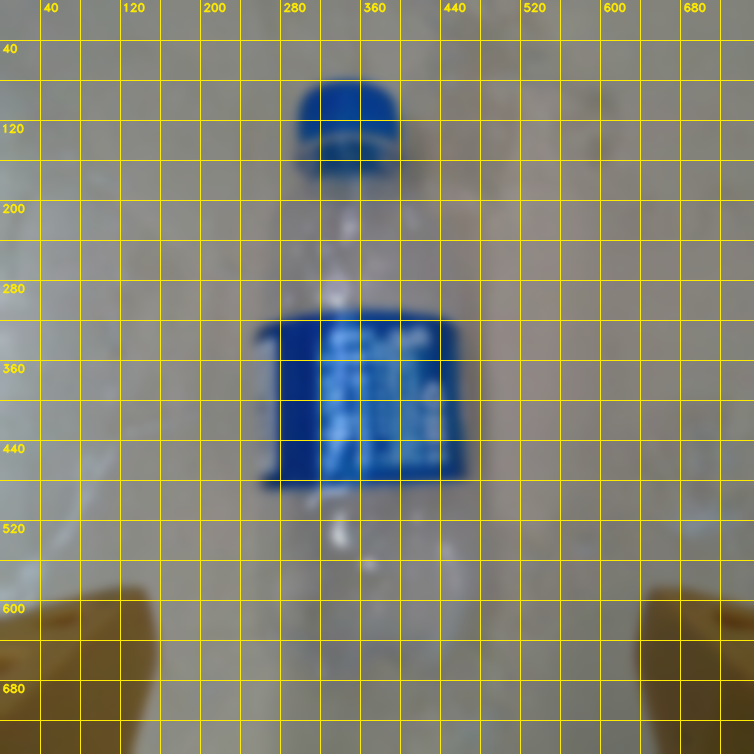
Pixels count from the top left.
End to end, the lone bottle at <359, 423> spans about 15 cm.
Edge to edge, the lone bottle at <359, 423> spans 5 cm.
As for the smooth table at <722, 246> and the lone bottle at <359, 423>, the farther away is the smooth table.
